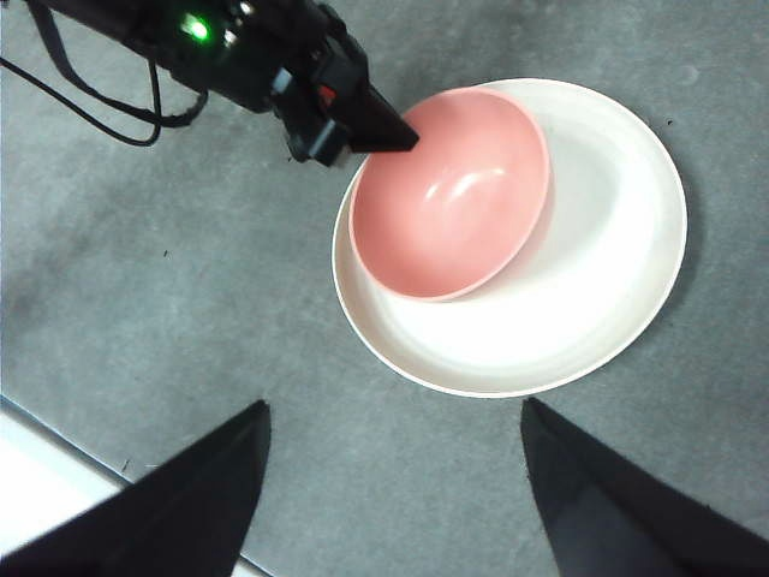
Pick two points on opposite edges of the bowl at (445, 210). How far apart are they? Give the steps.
True span ~ 12.1 cm
Opposite edges: (377, 280), (525, 109)
Apparent span = sqrt((525 - 377)**2 + (280 - 109)**2) = 226 px
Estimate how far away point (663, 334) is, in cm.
28.5
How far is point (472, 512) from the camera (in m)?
0.285
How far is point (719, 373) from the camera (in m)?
0.270
